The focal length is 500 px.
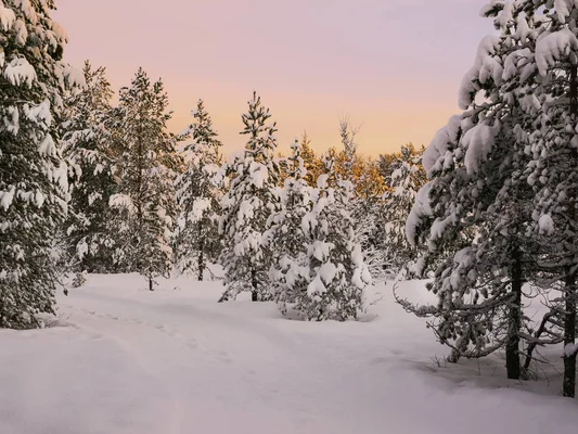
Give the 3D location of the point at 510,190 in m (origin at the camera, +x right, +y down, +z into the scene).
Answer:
(2.98, -0.36, 6.68)

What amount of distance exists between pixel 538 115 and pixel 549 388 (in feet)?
12.3

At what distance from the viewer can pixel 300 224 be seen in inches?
549

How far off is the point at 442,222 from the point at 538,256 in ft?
6.09

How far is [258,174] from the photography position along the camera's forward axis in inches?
638

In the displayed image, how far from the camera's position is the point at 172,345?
9979mm

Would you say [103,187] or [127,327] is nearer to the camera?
[127,327]

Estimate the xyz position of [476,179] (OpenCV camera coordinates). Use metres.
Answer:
(2.66, -0.53, 7.03)

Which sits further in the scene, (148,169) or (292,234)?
(148,169)

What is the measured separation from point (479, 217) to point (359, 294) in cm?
666

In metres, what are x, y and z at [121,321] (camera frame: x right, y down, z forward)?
(-4.39, 2.75, 12.98)

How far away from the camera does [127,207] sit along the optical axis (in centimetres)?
2586

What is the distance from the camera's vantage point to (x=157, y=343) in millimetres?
10032

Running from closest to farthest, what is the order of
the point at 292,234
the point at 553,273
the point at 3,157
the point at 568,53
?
the point at 568,53 < the point at 553,273 < the point at 3,157 < the point at 292,234

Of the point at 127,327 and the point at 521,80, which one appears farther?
the point at 127,327

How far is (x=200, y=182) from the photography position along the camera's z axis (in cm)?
2551

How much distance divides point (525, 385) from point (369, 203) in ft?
87.3

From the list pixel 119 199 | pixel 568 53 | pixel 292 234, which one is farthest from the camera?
pixel 119 199

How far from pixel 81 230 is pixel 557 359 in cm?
2674

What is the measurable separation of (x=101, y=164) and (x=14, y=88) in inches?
707

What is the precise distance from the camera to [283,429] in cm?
585

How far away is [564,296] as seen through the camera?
6246 millimetres

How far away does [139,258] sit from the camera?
22.9 metres
